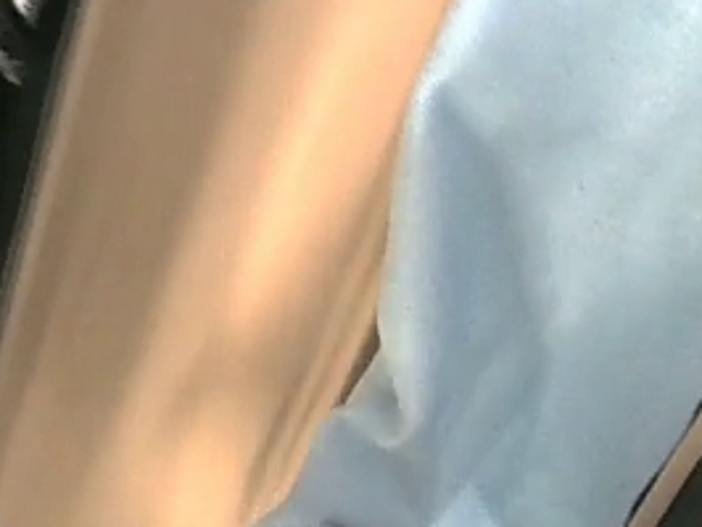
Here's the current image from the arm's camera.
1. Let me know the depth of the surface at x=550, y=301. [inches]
5.9 inches
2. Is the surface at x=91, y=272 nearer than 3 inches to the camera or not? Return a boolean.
false
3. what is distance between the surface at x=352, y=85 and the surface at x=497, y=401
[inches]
1.9 inches
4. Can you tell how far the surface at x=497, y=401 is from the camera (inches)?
5.9 inches
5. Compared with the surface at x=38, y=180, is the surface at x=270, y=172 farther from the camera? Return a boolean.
true
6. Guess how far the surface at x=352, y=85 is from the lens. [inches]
5.9 inches
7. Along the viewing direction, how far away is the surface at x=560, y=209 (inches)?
5.9 inches
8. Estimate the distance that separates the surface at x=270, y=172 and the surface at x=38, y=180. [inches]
1.6 inches
